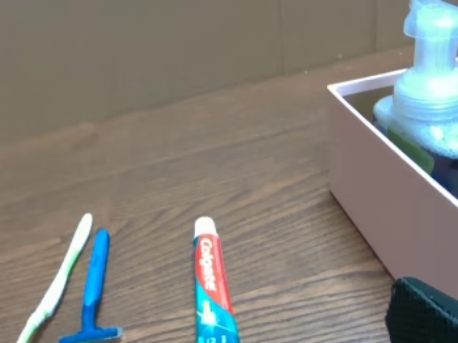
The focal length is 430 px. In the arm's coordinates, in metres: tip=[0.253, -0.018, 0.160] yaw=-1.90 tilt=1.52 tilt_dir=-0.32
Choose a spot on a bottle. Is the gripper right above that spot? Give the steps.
Bottle: at (428, 121)
Going straight down, the gripper lands: below the image
Error right in the image ≈ 0.139 m
Error up in the image ≈ 0.160 m
Image right, in the arm's axes = (cos(yaw), sin(yaw)) = (cos(-1.90), sin(-1.90)) = (-0.323, -0.946)
Image up, in the arm's axes = (-sin(yaw), cos(yaw)) = (0.946, -0.323)
Move = error right × image right + error up × image up = 0.139 × (-0.323, -0.946) + 0.160 × (0.946, -0.323) = (0.106, -0.183) m
New position = tip + move = (0.253, -0.018) + (0.106, -0.183) = (0.359, -0.201) m
Distance to move = √(0.106² + (-0.183)²) = 0.211 m
Lined up (within 0.02 m)? 0.211 ≥ 0.02, so no
